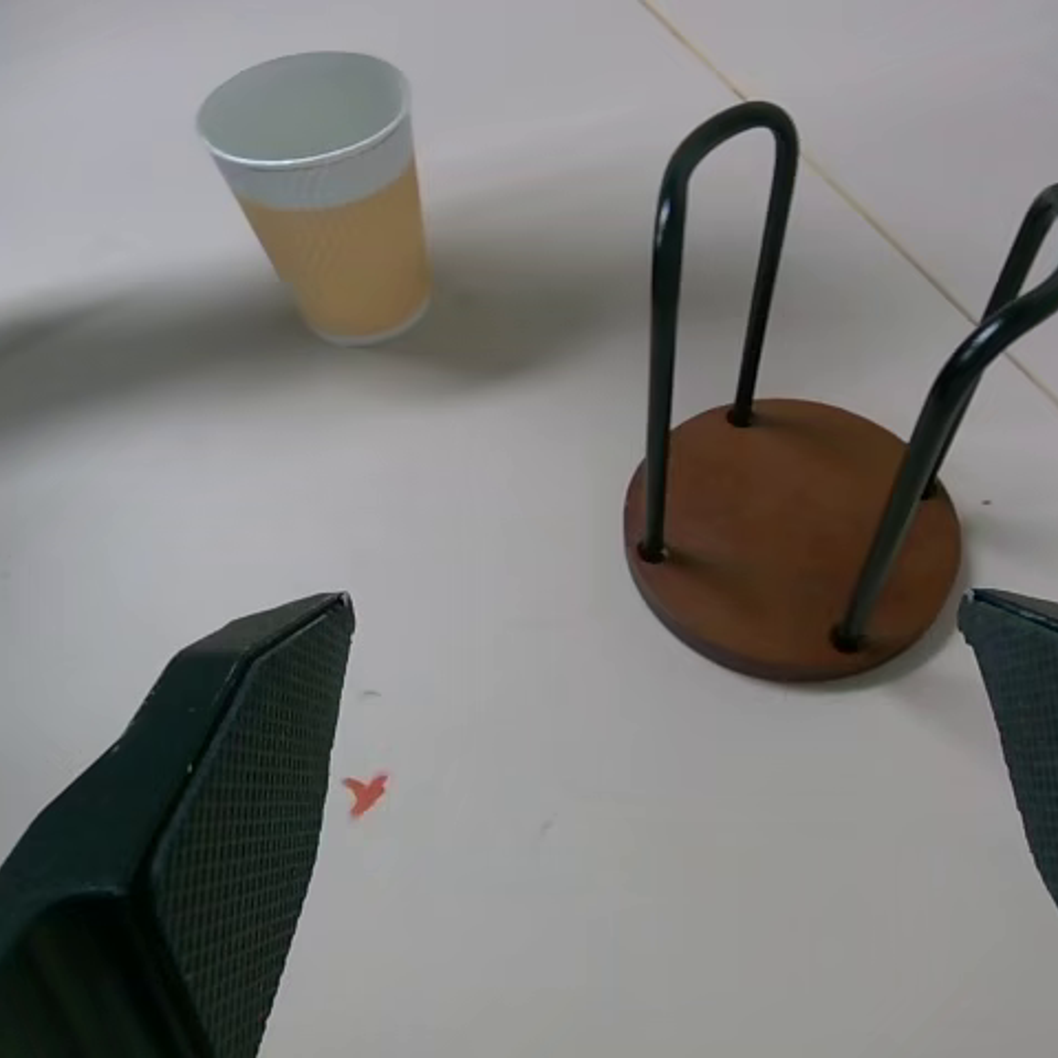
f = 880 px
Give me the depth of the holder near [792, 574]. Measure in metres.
0.265 metres
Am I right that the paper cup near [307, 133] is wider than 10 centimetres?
no
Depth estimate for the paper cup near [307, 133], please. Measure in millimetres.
330 millimetres
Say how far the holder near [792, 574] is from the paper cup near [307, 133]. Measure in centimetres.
24.3 centimetres
